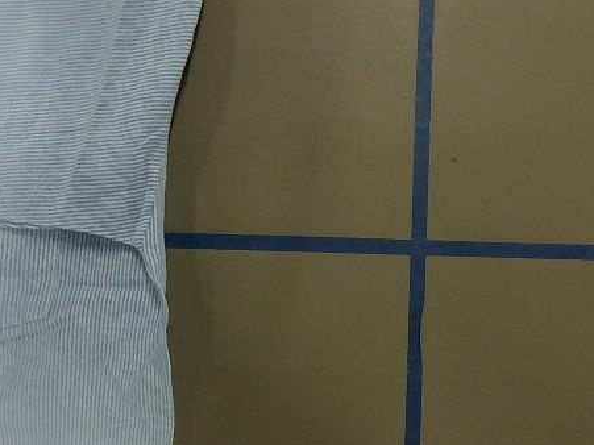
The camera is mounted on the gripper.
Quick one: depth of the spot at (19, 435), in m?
0.374
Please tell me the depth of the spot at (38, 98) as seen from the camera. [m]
0.387
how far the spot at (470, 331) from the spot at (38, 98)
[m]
0.308
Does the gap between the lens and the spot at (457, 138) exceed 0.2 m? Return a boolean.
True
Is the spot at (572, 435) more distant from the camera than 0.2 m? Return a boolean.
True
